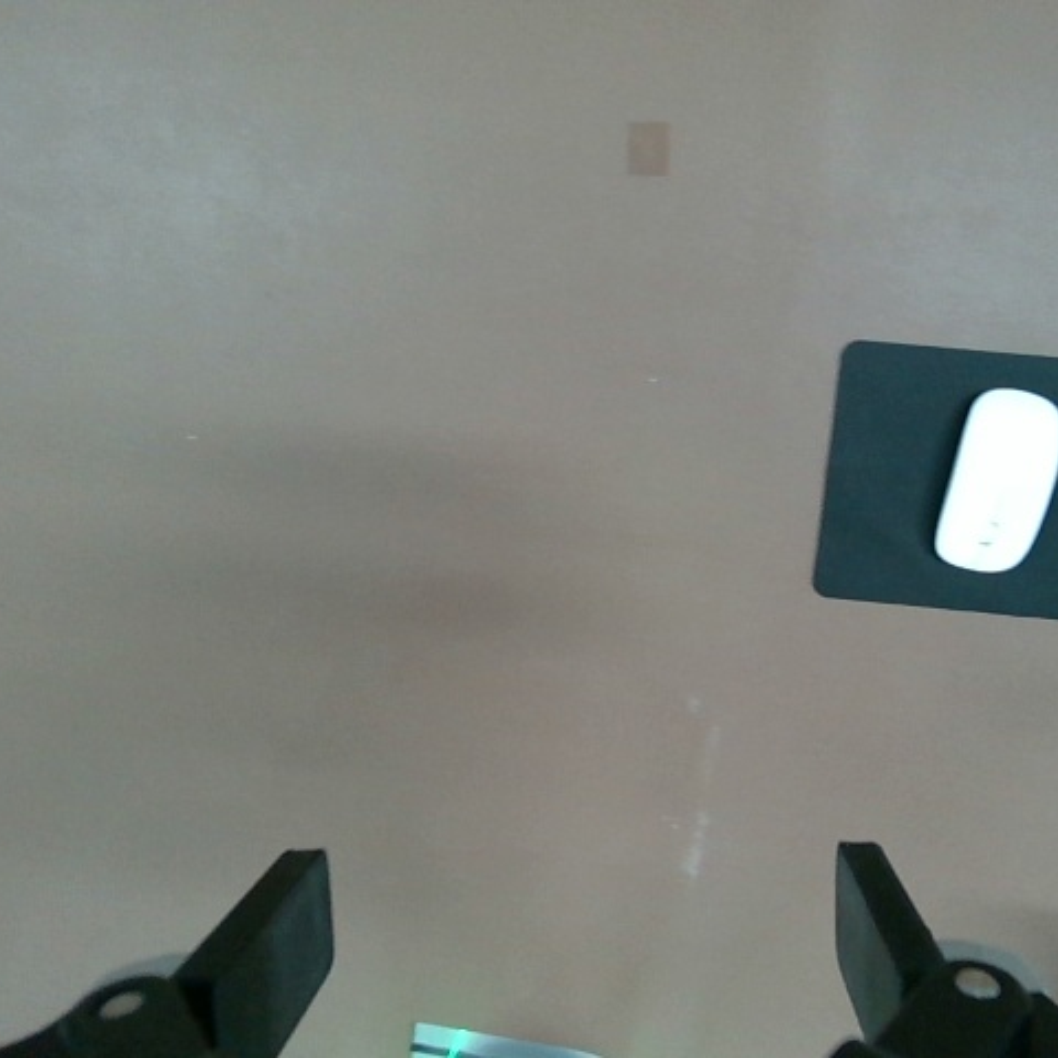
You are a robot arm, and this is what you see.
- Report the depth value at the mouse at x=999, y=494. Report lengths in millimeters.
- 518 mm
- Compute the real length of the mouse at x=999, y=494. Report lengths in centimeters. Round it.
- 11 cm
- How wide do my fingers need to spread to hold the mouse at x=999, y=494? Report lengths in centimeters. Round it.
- 6 cm
